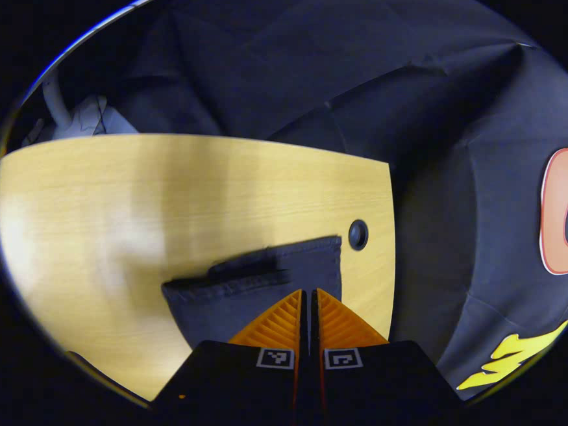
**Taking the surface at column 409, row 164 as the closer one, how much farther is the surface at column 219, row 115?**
Approx. 278 millimeters

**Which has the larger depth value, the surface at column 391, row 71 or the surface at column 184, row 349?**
The surface at column 391, row 71

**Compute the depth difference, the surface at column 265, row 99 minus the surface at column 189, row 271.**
Approx. 368 millimeters

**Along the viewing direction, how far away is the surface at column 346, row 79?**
Approx. 391 millimeters

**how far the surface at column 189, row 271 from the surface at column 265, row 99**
Approx. 577 millimeters

